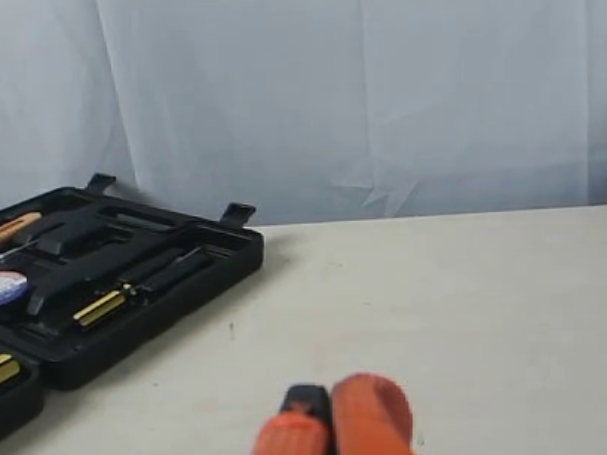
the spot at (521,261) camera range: 585 mm.
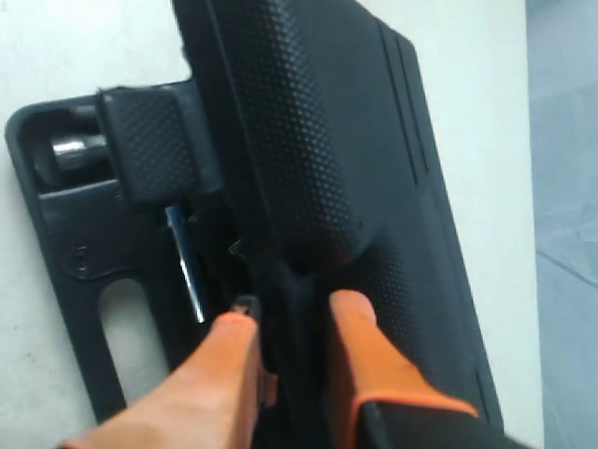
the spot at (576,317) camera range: 474 mm.
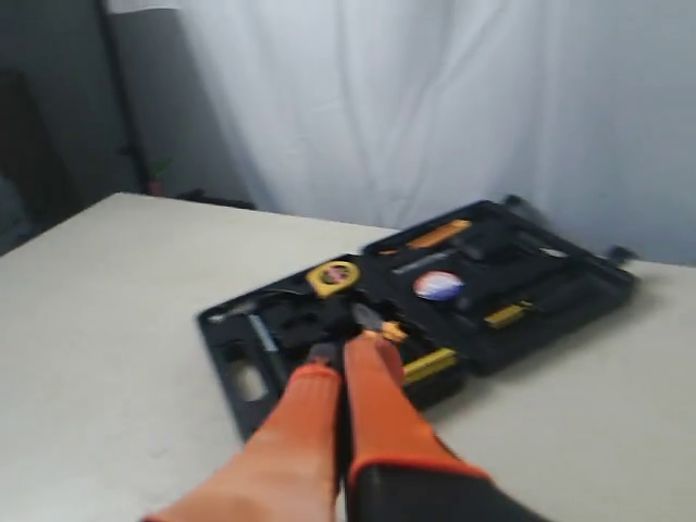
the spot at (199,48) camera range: 930 mm.
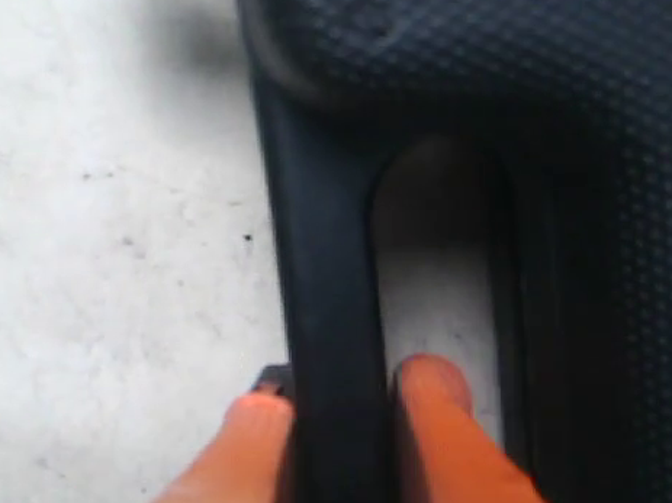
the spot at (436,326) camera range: 141 mm.
